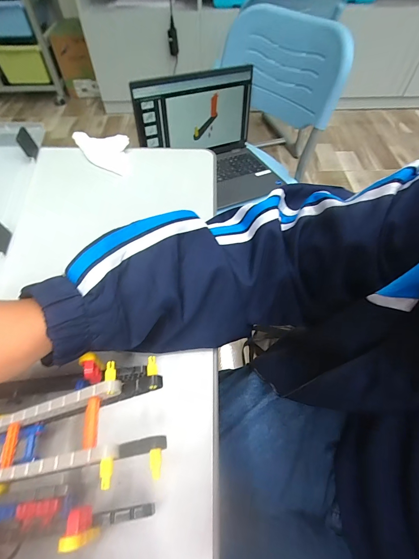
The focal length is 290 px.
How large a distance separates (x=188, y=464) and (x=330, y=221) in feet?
0.762

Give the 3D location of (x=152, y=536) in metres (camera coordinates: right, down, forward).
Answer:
(-0.041, 0.180, 0.204)

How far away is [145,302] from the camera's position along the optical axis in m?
0.227

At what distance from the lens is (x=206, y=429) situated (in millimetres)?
252

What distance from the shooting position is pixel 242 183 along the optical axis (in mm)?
848

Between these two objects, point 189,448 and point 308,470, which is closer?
point 189,448

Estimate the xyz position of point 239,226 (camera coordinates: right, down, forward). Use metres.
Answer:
(0.029, -0.052, 0.284)

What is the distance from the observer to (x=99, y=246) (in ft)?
0.700

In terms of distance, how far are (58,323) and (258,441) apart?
0.930 feet

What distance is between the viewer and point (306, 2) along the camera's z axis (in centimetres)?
101.6

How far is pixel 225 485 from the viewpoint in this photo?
34.0cm

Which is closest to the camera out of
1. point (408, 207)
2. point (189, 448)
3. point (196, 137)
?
point (408, 207)

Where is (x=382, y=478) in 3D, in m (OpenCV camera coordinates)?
(0.155, 0.178, 0.267)

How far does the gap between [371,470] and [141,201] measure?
0.480 metres

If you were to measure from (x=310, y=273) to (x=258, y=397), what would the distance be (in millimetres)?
202

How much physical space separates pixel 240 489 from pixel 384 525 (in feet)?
0.469

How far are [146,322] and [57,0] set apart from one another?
2408 mm

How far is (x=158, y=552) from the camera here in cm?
19.9

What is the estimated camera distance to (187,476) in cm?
22.9

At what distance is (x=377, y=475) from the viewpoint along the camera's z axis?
10.75 inches

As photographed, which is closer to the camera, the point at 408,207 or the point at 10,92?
the point at 408,207

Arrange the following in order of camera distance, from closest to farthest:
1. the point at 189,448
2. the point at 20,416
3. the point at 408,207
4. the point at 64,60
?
the point at 20,416, the point at 408,207, the point at 189,448, the point at 64,60
